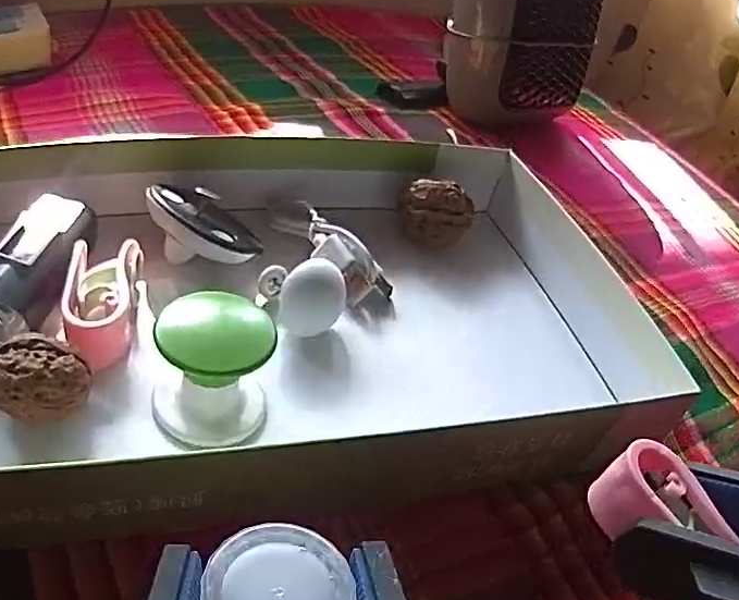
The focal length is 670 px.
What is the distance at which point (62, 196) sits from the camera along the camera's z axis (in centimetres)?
23.9

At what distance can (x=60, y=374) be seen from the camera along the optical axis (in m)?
0.163

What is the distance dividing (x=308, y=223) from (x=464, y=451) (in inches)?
4.87

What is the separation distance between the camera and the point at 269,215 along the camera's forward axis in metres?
0.269

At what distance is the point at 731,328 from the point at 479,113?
0.640 feet

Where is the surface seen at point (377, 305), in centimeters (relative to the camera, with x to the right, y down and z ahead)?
(0.3, 0.2, 24.9)

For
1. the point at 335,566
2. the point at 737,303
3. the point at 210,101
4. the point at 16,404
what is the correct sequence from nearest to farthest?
the point at 335,566 < the point at 16,404 < the point at 737,303 < the point at 210,101

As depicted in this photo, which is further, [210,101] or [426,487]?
[210,101]

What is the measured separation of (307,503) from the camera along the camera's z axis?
168 mm

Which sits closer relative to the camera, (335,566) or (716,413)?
(335,566)

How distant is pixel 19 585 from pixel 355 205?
8.11 inches

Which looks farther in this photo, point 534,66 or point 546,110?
point 546,110

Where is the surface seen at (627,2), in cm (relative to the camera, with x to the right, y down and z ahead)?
(32.7, -37.3, 73.5)

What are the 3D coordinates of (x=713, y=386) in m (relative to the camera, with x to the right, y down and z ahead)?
(0.154, 0.033, 0.269)

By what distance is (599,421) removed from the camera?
19.0 centimetres

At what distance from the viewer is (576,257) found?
0.264 m

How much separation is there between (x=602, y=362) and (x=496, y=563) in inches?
4.05

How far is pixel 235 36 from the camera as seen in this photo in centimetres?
46.5

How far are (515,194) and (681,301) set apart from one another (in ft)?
0.343

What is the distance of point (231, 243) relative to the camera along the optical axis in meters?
0.230

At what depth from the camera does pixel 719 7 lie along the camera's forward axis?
671 millimetres

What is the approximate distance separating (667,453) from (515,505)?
5.9 cm

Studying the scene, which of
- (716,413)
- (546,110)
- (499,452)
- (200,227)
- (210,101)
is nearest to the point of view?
(499,452)
